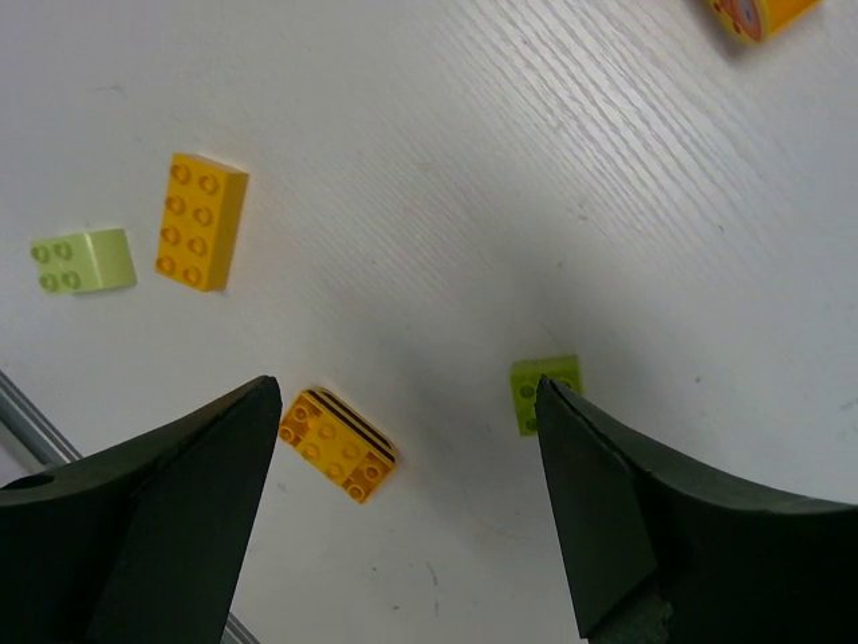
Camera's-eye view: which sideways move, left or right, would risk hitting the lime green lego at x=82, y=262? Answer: left
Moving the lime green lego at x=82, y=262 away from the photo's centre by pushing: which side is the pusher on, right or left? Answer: right
